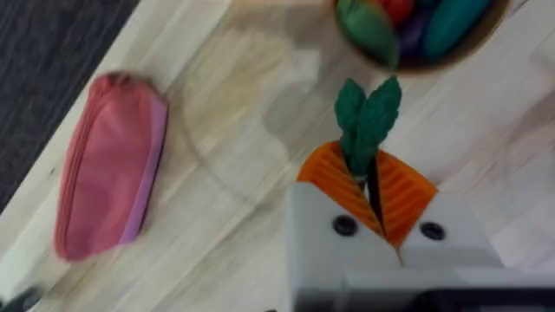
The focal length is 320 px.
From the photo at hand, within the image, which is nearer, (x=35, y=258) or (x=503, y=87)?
(x=503, y=87)

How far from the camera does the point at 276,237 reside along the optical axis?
0.414 m

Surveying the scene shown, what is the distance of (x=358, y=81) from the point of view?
37.3 cm

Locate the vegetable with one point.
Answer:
[368,117]

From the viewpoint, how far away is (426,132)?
37.1 centimetres

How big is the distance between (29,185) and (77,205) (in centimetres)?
15.6

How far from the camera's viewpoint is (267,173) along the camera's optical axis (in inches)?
15.96

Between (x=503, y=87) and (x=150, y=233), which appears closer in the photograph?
(x=503, y=87)

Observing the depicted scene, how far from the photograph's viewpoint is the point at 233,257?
1.396ft

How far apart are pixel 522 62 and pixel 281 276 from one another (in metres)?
0.378

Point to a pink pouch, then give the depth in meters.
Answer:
(108, 165), 0.365 meters

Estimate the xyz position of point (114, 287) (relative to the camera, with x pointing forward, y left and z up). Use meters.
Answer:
(0.457, 0.233, -0.185)

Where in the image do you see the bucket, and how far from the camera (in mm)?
(416, 30), 285 mm

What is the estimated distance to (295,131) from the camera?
39.3cm

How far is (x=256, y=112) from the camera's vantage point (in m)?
0.397

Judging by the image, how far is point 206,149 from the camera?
0.413m

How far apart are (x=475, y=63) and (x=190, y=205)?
0.385 m

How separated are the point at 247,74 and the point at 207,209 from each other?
0.183 meters

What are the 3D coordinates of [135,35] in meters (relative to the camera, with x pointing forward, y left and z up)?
(0.406, 0.179, 0.160)

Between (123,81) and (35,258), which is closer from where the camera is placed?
(123,81)
